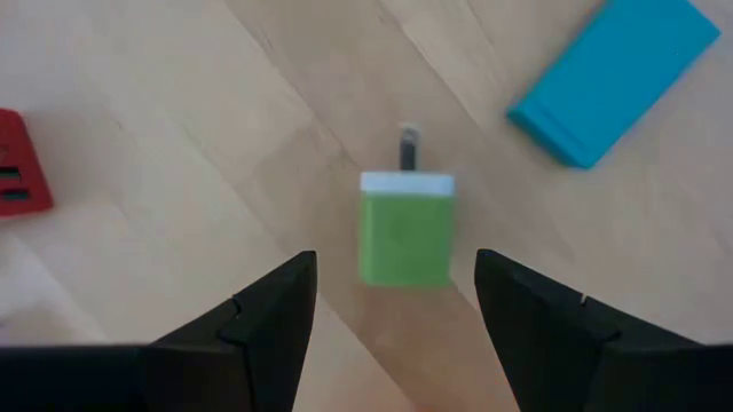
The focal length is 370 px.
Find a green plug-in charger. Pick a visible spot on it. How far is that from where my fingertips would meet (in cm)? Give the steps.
Where the fingertips would meet: pixel (401, 268), depth ≈ 10.9 cm
Green plug-in charger: pixel (408, 196), depth ≈ 12.0 cm
Ahead = object depth - fingertip depth = 12.0 - 10.9 = 1.1 cm
Right of the fingertips ≈ 0.3 cm
Down from the fingertips ≈ -2.1 cm
Total distance = √(ahead² + right² + down²) = √(1.1² + 0.3² + (-2.1)²) = 2.4 cm
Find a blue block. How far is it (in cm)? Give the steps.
Location: (647, 36)
Edges: (577, 38), (648, 107)
Span in the image = √((648 - 577)² + (107 - 38)²) = 99 px
Actual span ≈ 3.4 cm
Depth = focal length × actual span / span in the image = 370 × 3.4 / 99 = 12.7 cm
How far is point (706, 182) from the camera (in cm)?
14.2
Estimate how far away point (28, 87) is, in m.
0.158
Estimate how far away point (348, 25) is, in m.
0.145
